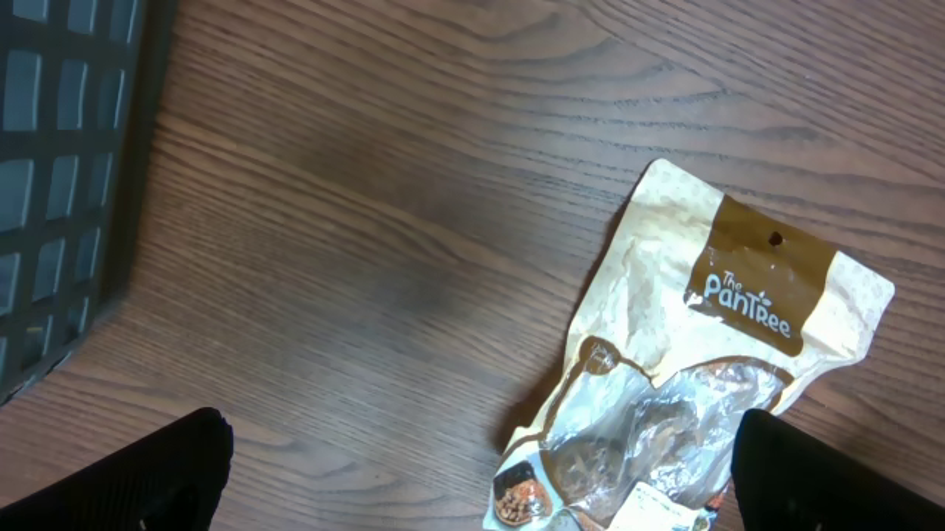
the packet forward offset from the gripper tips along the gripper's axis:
14.2 centimeters
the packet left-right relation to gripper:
right
